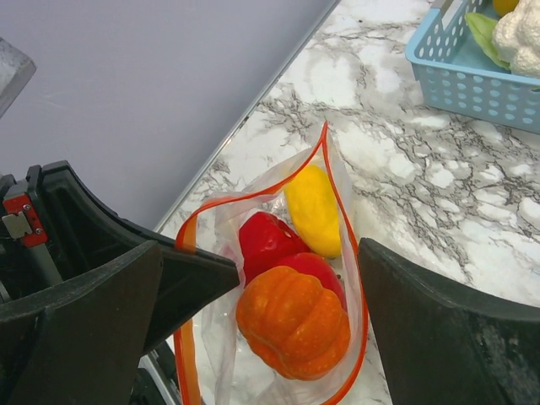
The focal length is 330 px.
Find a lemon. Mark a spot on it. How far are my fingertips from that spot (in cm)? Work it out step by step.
Where the fingertips would meet: pixel (258, 248), depth: about 14.9 cm
Lemon: pixel (312, 204), depth: about 34.2 cm
Ahead = object depth - fingertip depth = 34.2 - 14.9 = 19.3 cm
Right of the fingertips: about 4.8 cm
Down from the fingertips: about -1.9 cm
Total distance = sqrt(ahead^2 + right^2 + down^2) = sqrt(19.3^2 + 4.8^2 + (-1.9)^2) = 20.0 cm
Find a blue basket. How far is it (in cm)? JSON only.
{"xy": [460, 79], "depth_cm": 30.2}
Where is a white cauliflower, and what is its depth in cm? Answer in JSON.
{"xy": [516, 33], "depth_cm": 30.1}
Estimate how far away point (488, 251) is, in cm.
30.2
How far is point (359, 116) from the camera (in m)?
0.423
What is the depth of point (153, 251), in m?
0.136
